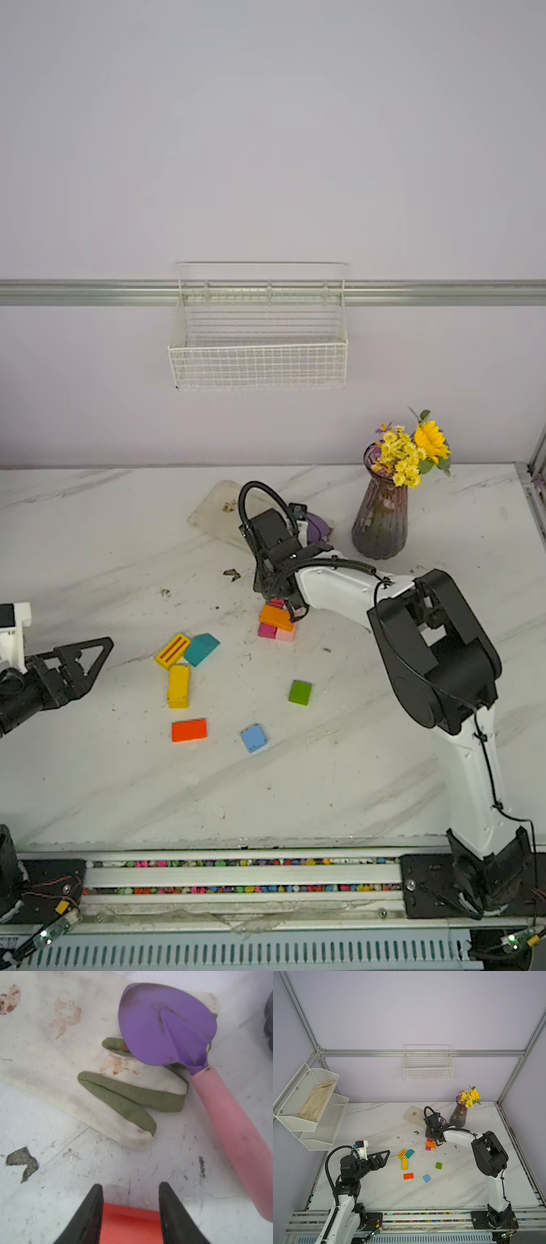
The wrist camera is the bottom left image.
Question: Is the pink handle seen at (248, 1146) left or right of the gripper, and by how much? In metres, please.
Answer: 0.076 m to the right

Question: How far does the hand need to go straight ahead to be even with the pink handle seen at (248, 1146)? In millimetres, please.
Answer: 12 mm

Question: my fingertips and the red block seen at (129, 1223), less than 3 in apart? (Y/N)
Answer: Y

